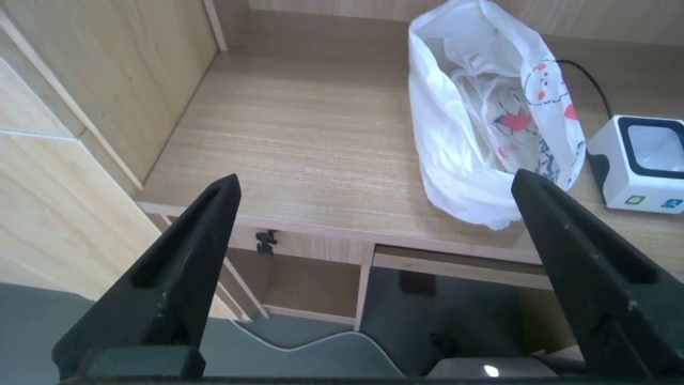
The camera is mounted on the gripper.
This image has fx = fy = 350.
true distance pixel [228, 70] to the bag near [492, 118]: 42.8 cm.
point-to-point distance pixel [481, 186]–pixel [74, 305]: 122.9 cm.
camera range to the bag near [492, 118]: 52.4 cm.
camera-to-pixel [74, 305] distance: 106.6 cm.
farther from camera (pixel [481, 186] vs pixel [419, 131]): Pixel [419, 131].
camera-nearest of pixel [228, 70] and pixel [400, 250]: Pixel [400, 250].
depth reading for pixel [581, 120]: 54.3 cm.
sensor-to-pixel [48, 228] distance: 57.9 cm.
